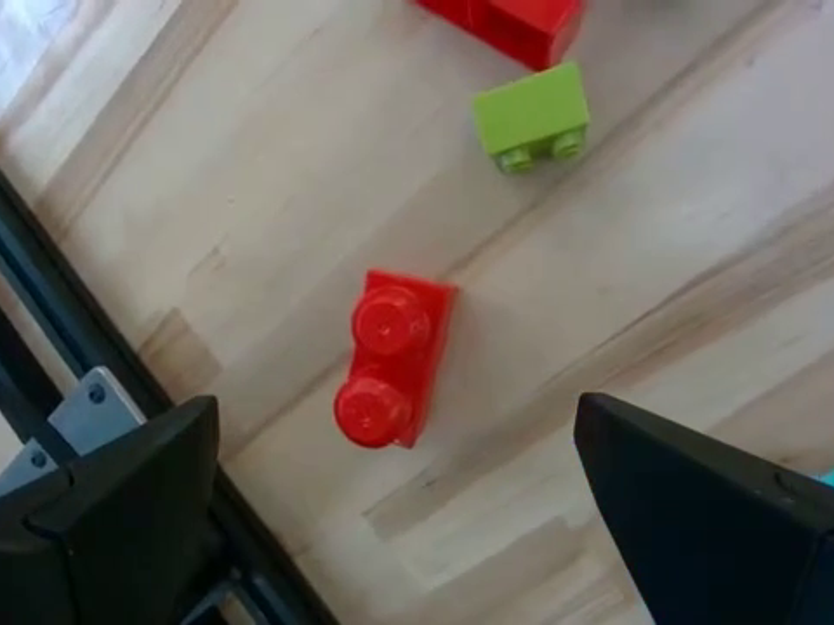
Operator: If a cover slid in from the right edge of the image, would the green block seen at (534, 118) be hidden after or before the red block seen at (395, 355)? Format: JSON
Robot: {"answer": "before"}
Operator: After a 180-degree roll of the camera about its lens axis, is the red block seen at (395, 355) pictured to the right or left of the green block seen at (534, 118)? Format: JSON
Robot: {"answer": "right"}
